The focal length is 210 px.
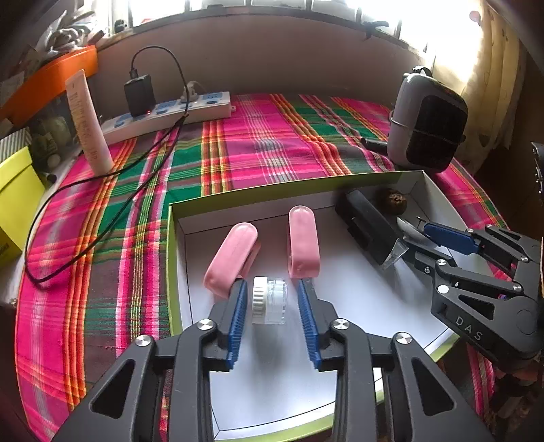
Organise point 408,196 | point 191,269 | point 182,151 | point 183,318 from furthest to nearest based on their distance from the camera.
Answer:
point 182,151 → point 408,196 → point 191,269 → point 183,318

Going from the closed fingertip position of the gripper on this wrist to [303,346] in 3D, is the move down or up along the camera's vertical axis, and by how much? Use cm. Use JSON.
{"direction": "down", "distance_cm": 3.6}

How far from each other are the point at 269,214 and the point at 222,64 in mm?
423

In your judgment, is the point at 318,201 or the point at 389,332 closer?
the point at 389,332

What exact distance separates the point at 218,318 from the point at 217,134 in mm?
241

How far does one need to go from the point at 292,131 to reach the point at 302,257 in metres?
0.208

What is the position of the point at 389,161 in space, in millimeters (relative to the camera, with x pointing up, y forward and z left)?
(93, 237, -156)

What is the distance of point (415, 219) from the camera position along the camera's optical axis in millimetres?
179

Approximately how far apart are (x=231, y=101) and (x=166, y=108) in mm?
127

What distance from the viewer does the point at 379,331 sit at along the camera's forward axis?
4.61 inches

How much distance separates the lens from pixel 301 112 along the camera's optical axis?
316 millimetres

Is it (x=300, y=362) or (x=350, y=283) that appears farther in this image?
(x=350, y=283)

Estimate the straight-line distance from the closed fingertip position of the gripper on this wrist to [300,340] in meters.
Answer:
0.039

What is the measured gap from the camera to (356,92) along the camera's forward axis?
449 mm

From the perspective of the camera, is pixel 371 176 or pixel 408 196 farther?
pixel 408 196

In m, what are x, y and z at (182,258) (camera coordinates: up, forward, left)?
(-0.019, 0.133, 0.061)

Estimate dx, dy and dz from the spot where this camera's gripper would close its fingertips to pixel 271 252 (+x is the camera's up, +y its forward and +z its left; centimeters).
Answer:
(1.9, 1.9, 0.0)

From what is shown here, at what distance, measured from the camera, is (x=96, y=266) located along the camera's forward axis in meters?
0.133

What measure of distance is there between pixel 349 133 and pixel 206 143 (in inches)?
8.23

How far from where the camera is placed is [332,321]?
8.0 centimetres

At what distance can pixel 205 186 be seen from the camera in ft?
0.621

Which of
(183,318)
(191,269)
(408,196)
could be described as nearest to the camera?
(183,318)

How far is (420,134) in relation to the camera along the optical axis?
184 millimetres

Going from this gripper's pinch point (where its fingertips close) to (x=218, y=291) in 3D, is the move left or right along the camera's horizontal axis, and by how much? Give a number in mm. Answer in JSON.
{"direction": "left", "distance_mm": 31}

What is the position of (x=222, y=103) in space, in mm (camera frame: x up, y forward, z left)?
(196, 272, 76)

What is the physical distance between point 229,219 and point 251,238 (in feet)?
0.119

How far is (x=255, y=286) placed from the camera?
108 mm
